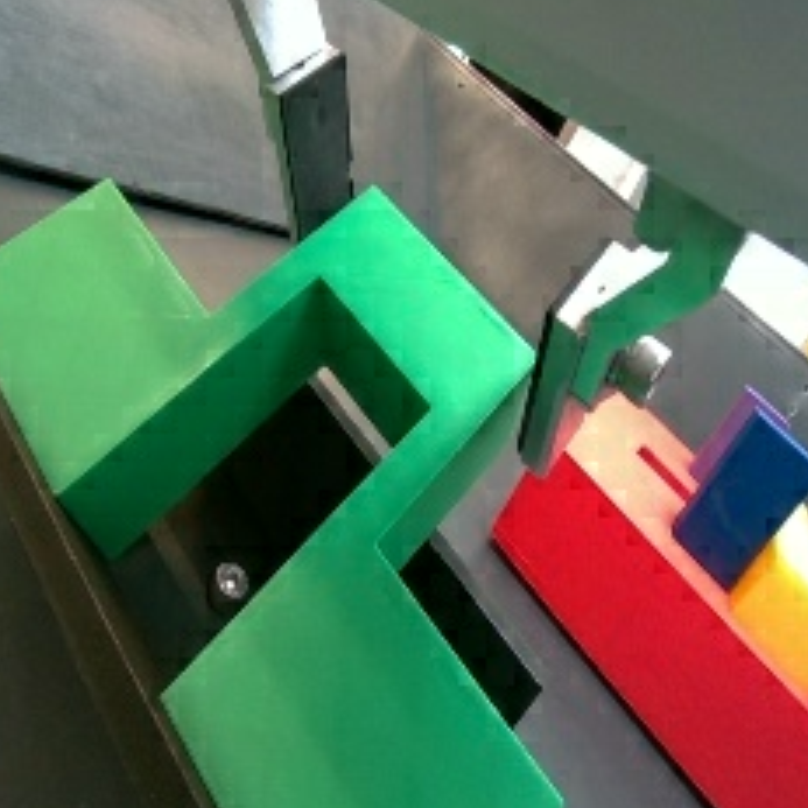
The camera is 120 mm above the table.
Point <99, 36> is 47 mm above the table.
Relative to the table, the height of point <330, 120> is 100 mm.
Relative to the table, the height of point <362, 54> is 101 mm.
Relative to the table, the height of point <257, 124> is 43 mm.
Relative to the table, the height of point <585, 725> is 0 mm.
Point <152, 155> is 19 mm above the table.
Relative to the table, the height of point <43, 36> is 41 mm.
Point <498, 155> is 109 mm above the table.
